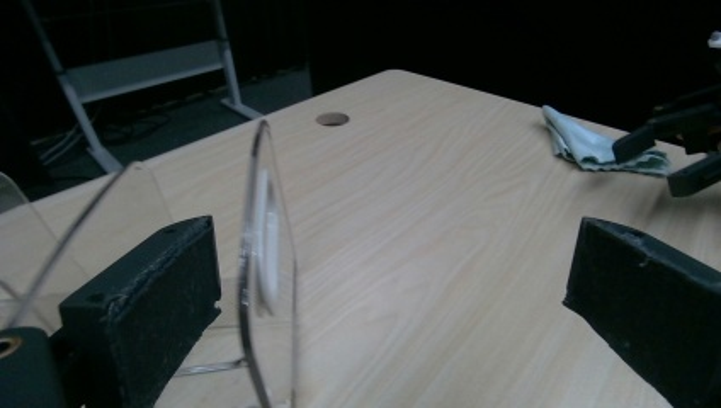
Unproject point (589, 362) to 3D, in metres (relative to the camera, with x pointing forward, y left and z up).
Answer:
(0.244, -0.152, -0.106)

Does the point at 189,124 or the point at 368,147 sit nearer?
the point at 368,147

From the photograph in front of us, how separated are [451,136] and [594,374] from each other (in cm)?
33.1

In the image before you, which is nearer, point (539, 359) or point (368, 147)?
point (539, 359)

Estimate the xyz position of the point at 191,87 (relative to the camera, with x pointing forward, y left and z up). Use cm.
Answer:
(220.6, 101.8, 70.2)

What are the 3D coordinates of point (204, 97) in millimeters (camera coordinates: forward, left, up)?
(2287, 969, 663)

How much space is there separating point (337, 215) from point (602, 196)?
0.283 m

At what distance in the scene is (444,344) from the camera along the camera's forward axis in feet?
0.841

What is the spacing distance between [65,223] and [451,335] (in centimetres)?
37.8

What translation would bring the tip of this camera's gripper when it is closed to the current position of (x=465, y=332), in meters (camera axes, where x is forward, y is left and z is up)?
(0.150, -0.065, -0.084)

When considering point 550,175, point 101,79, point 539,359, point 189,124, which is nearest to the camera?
point 539,359

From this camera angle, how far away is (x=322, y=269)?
312 mm

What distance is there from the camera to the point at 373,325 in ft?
0.883

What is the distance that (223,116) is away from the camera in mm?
2088

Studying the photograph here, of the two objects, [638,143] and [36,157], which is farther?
[36,157]

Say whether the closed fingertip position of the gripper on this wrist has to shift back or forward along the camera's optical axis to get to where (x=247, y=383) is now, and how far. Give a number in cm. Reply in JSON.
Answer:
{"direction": "forward", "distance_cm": 12.1}

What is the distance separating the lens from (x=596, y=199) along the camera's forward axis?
38.6cm

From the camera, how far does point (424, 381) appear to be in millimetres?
236

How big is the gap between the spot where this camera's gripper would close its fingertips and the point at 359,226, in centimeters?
24.2

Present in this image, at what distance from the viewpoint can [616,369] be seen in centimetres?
24.0

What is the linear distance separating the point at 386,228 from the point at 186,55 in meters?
1.920

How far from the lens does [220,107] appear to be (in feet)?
7.118

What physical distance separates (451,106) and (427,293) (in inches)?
14.63

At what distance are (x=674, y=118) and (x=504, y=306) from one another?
0.868ft

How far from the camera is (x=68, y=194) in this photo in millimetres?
401

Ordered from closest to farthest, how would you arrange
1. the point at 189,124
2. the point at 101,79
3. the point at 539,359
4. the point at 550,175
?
1. the point at 539,359
2. the point at 550,175
3. the point at 101,79
4. the point at 189,124

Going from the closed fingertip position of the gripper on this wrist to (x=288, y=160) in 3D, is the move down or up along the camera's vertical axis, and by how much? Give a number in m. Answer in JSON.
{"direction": "up", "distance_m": 0.061}
